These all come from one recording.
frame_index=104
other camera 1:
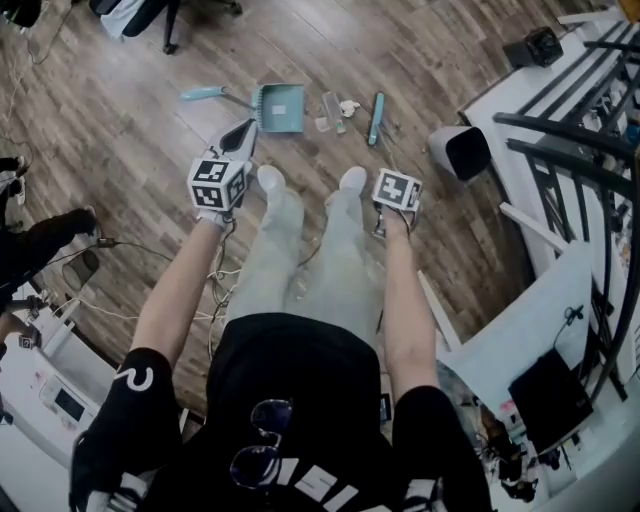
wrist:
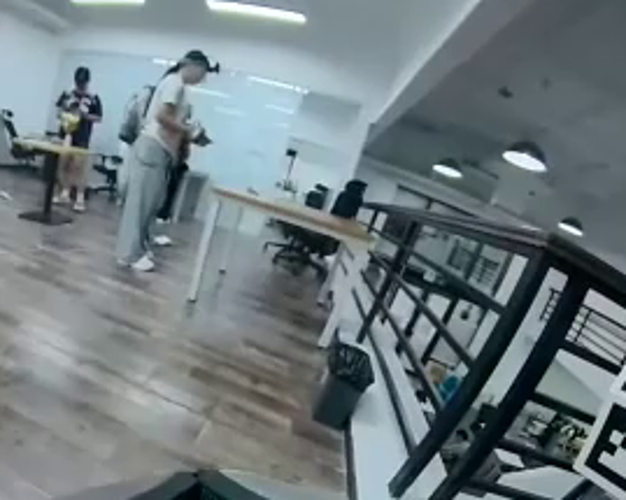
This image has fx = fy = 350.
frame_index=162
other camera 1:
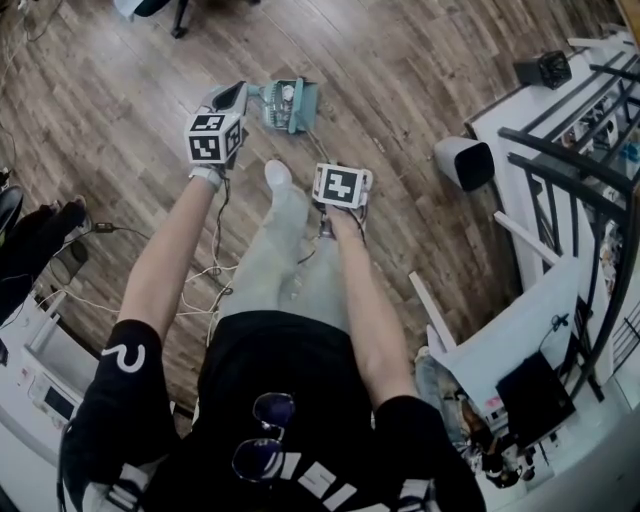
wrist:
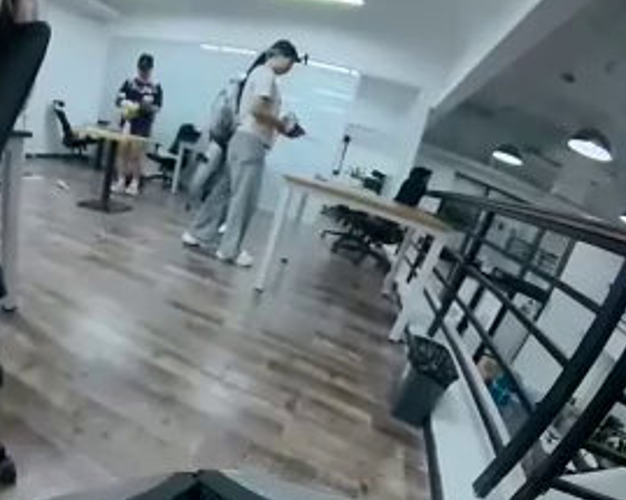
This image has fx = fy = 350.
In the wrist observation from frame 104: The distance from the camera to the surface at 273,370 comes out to 1.73 metres.
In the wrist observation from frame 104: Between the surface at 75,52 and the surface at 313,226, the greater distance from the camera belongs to the surface at 75,52.
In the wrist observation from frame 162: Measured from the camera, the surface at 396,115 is 5.52 metres away.
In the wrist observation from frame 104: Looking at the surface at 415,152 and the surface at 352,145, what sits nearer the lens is the surface at 352,145.
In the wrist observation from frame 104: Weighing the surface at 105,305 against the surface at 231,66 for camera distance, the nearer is the surface at 105,305.
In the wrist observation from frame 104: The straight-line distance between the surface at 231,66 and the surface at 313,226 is 4.05 metres.
